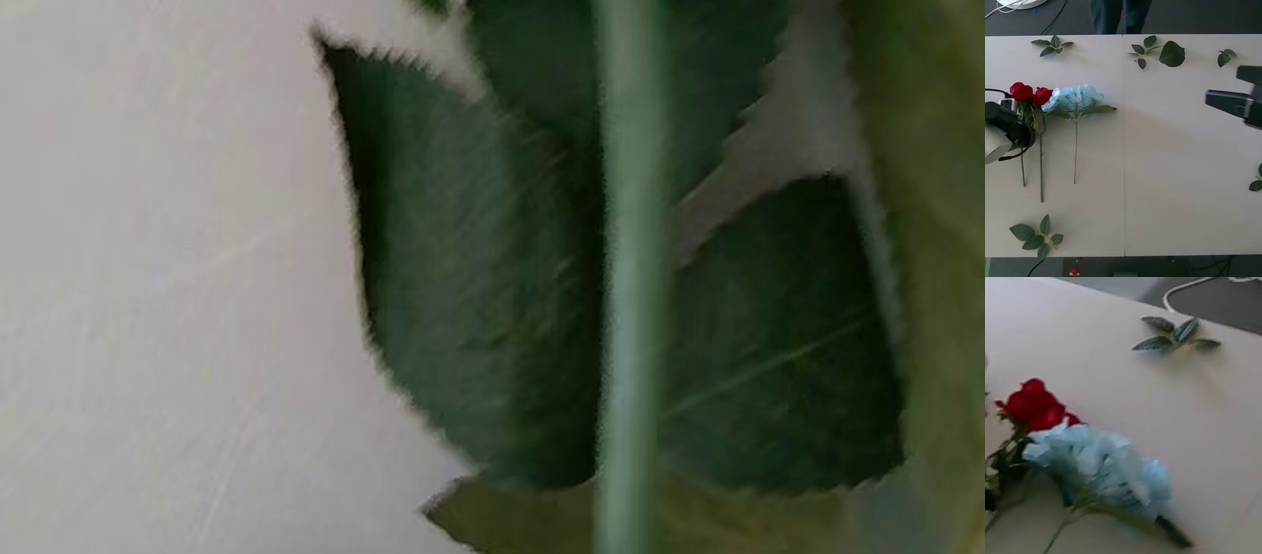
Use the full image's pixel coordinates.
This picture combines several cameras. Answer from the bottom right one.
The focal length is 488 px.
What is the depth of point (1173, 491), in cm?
55.7
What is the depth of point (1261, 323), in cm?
181.6
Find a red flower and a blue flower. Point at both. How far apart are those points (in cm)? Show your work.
Red flower: at (1037, 404), depth ~ 62.8 cm
Blue flower: at (1105, 472), depth ~ 50.2 cm
Gap across the image ~ 12.4 cm
Depth gap = 62.8 - 50.2 = 12.6 cm
Total distance = sqrt(gap across the image**2 + depth gap**2) = sqrt(12.4**2 + 12.6**2) = 17.7 cm
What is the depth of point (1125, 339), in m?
0.759
